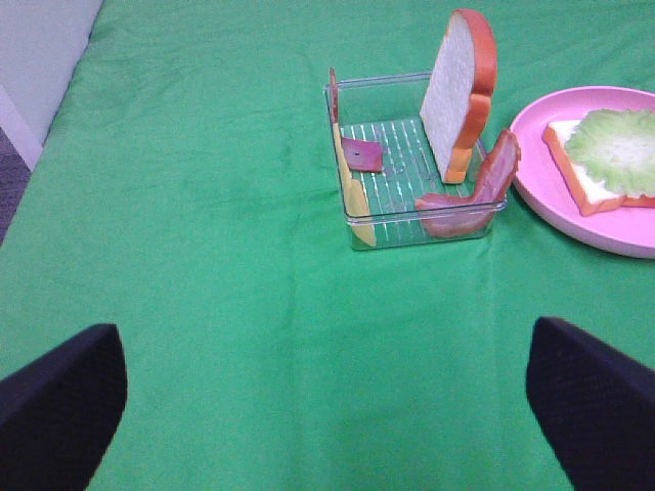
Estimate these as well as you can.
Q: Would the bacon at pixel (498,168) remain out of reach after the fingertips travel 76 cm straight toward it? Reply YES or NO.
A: NO
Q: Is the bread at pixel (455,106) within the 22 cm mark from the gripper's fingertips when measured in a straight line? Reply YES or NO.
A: NO
